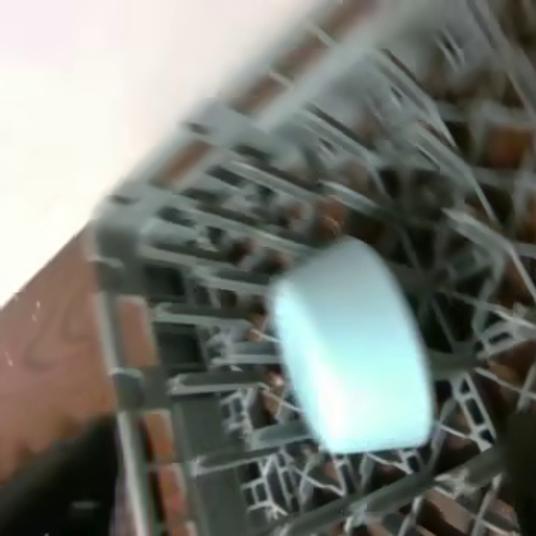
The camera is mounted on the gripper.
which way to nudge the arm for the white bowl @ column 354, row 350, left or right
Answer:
right
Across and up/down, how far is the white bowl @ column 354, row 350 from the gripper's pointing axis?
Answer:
1.7cm right; 5.4cm down
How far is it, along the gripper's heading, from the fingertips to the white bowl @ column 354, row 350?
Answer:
about 11.6cm
